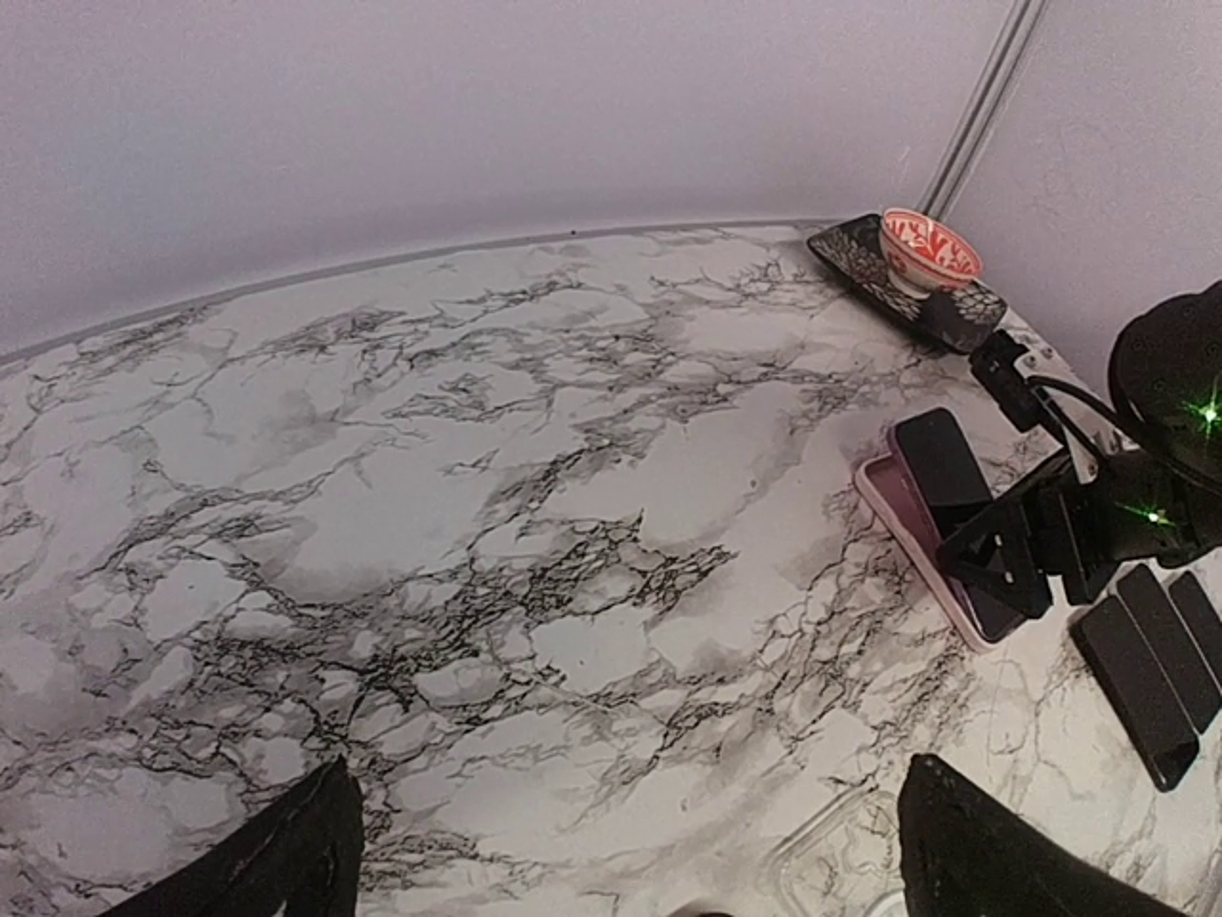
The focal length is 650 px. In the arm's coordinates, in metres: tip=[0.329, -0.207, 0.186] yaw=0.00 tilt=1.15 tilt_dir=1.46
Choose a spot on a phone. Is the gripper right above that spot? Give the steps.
Phone: at (1110, 640)
Spot straight below the gripper: (533, 880)
Gap right in the picture ≈ 0.387 m
Gap up in the picture ≈ 0.117 m
Picture right, in the arm's axes = (cos(yaw), sin(yaw)) = (cos(0.00), sin(0.00)) = (1.000, 0.000)
Picture up, in the arm's axes = (-sin(yaw), cos(yaw)) = (0.000, 1.000)
Move = gap right · picture right + gap up · picture up = 0.387 · (1.000, 0.000) + 0.117 · (0.000, 1.000) = (0.387, 0.117) m
Target = tip + move = (0.329, -0.207) + (0.387, 0.117) = (0.716, -0.090) m
Distance to move = √(0.387² + 0.117²) = 0.404 m
Lined up (within 0.02 m)? 0.404 ≥ 0.02, so no
